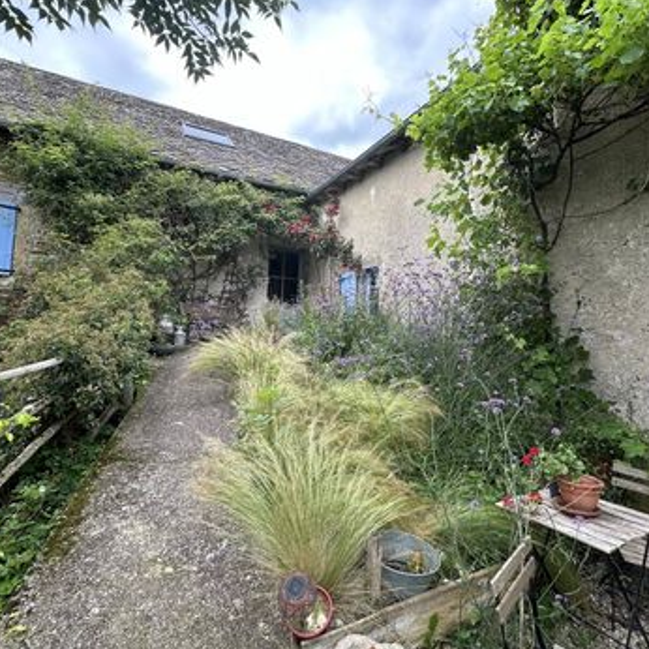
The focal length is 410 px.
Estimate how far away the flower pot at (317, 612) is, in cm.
160.9
